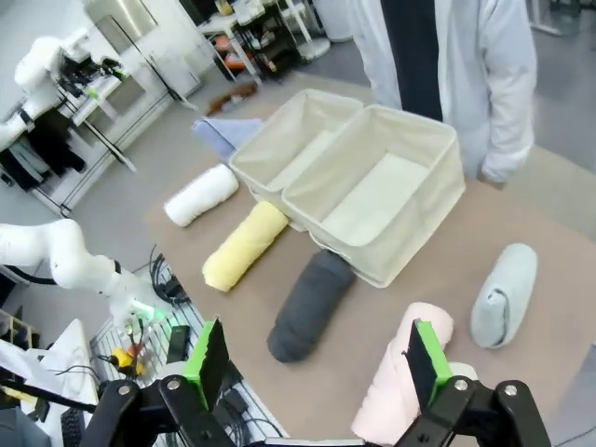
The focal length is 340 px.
Input: In this picture, how far from the camera is pixel <348, 36> in meters? A rough figure will do.
Output: 2.96 meters.
Input: Pixel <414, 262> and pixel <348, 36>: distance in meters? A rough figure will do.
Output: 3.12 meters.
Input: Calculate the distance from pixel <553, 252> to pixel <491, 126>. (Unit: meters) A rough figure will do.
Output: 0.33 meters.
Input: Pixel <47, 343> from pixel <418, 123>, distance in meters? A rough figure will do.
Output: 3.49 meters.
Input: Along the viewing direction, how far away is pixel <553, 252> in meters? A rough figure will do.
Output: 0.47 meters.
Input: Guess how far pixel <299, 151> is from the lens. (Unit: meters) A rough figure will do.
Output: 0.88 meters.
Input: Of pixel <47, 343> and pixel <491, 126>, which lies nearer to the camera?
Output: Pixel <491, 126>.
